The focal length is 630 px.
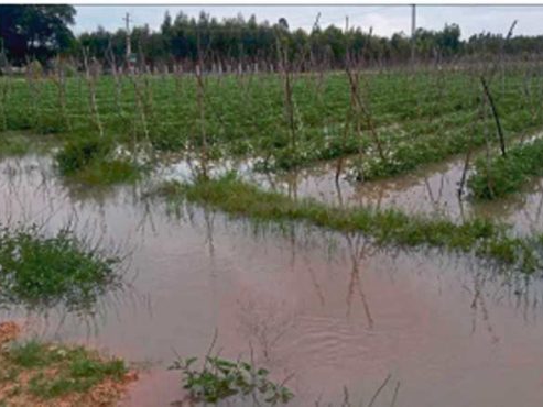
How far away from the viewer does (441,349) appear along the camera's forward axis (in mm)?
4907

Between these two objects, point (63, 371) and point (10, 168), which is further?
point (10, 168)

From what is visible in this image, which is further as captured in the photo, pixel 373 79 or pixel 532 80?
pixel 373 79

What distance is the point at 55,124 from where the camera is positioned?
1735 centimetres

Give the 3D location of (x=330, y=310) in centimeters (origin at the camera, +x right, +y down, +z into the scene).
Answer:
(54, 97, 571)

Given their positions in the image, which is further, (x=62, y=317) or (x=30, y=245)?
(x=30, y=245)

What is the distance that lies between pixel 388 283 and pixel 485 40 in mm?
14072

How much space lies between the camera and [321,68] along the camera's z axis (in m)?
19.2

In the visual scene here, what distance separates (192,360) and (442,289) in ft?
9.10

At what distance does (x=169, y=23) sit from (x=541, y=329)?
5794 cm

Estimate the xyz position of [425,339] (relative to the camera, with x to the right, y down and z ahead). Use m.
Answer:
(1.25, 1.10, 5.09)

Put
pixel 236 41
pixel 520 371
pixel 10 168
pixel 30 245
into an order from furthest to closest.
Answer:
pixel 236 41 → pixel 10 168 → pixel 30 245 → pixel 520 371

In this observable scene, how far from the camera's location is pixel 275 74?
34085 mm

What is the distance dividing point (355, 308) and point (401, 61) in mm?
32866

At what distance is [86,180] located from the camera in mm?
11161

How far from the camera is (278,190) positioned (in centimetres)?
1015

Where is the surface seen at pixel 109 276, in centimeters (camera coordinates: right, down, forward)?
(-165, 75, 656)

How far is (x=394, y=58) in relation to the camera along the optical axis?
35.2 metres

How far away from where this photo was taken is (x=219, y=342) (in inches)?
202

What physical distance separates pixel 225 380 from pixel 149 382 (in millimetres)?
583

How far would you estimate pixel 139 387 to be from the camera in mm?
4475

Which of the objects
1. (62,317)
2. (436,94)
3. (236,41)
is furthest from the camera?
(236,41)

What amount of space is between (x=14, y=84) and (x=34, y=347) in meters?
29.4
